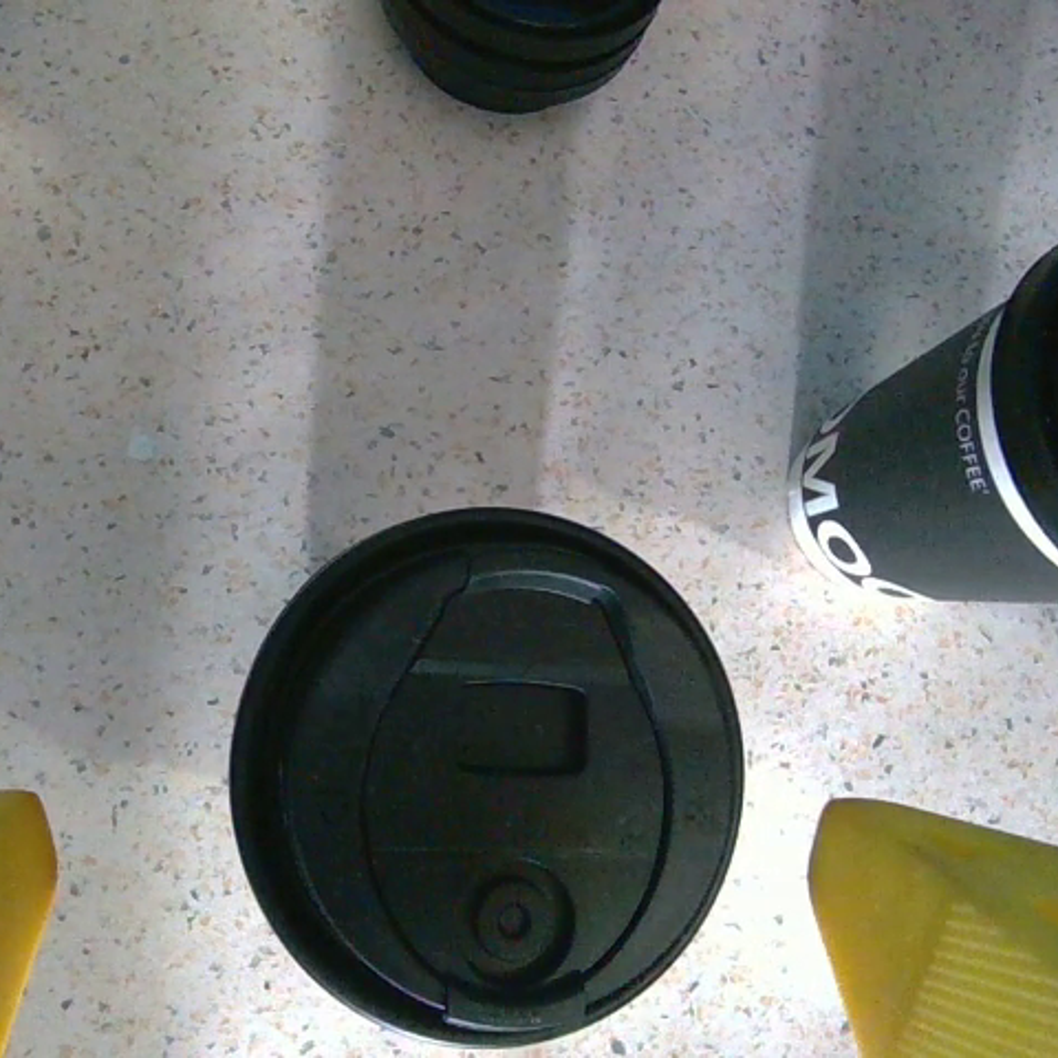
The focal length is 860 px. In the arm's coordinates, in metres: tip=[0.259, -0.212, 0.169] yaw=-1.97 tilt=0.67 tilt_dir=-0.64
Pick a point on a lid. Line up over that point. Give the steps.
Lid: at (488, 772)
Where the gripper would land: (385, 799)
Gap right in the picture ≈ 0.016 m
Gap up in the picture ≈ 0.004 m
Picture right, in the arm's axes = (cos(yaw), sin(yaw)) = (cos(-1.97), sin(-1.97)) = (-0.389, -0.921)
Picture up, in the arm's axes = (-sin(yaw), cos(yaw)) = (0.921, -0.389)
Move = gap right · picture right + gap up · picture up = 0.016 · (-0.389, -0.921) + 0.004 · (0.921, -0.389) = (-0.003, -0.016) m
Goal = tip + move = (0.259, -0.212) + (-0.003, -0.016) = (0.256, -0.228) m
Distance to move = √((-0.003)² + (-0.016)²) = 0.016 m
Lined up already (within 0.02 m)? 0.016 < 0.02, so yes
